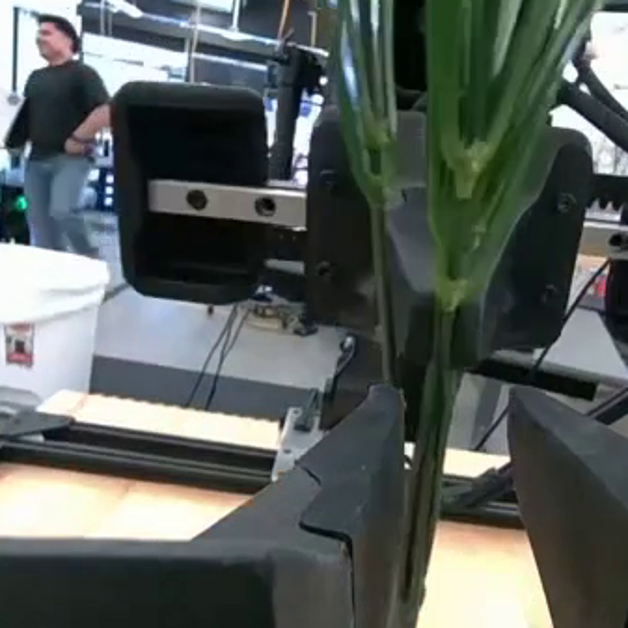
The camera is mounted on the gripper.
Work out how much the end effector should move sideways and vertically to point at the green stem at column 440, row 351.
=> Left: 0.4 cm and up: 1.6 cm.
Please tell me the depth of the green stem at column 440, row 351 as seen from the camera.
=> 10.0 cm.
